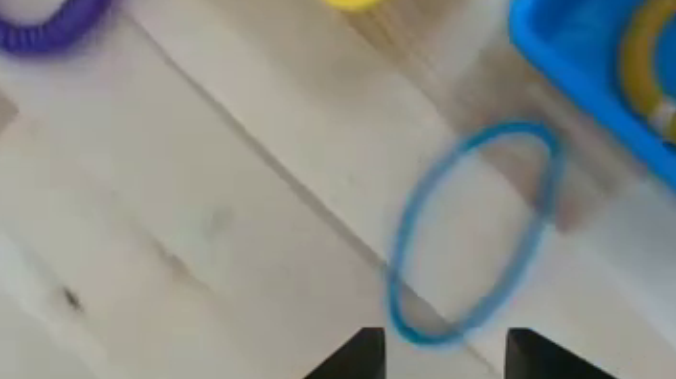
how far away is the spot at (351, 222) from the camera in this shot
Roughly is fine. Around 190 millimeters
distance from camera to the spot at (23, 73)? Roughly is fine. Around 199 millimeters
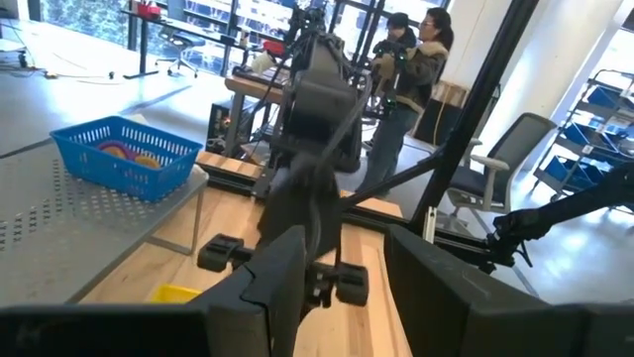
how far away is the spot at (342, 88) from the camera in this shot
Roughly is fine. Around 318 millimeters
distance from camera to the spot at (249, 107)? Roughly is fine. Around 2589 millimeters
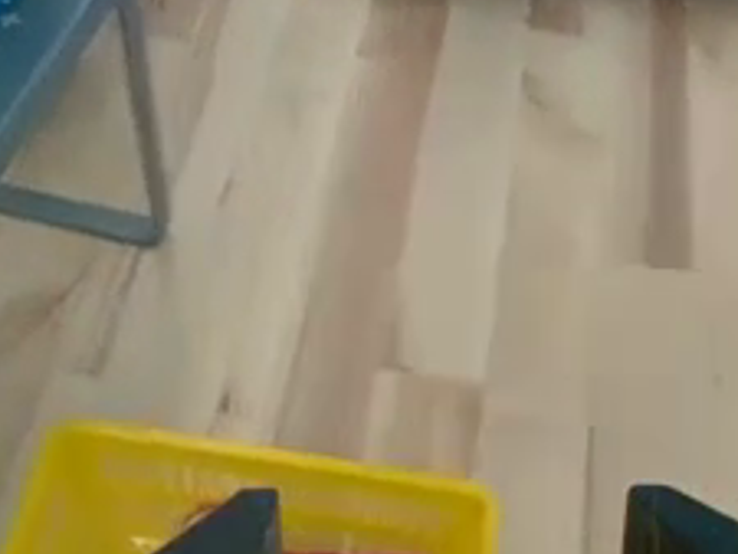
how far away is the spot at (83, 313) from the camera in this shot
Roughly is fine. Around 458 millimeters
distance from camera to the spot at (208, 40)? Roughly is fine. Around 578 millimeters
